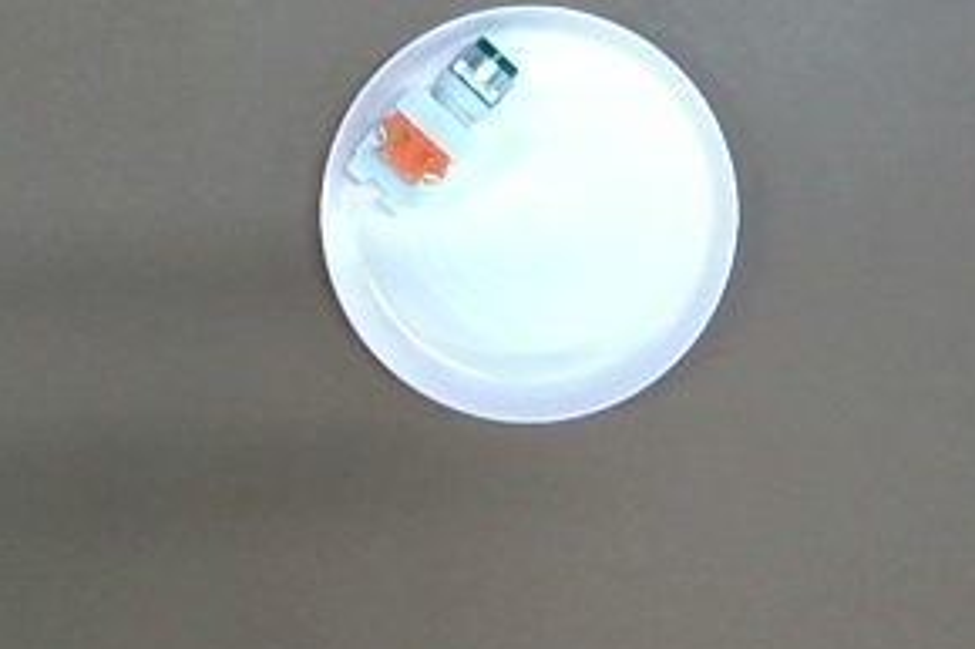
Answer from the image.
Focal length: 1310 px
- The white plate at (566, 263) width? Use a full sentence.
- The width across the white plate at (566, 263) works out to 18.5 centimetres.
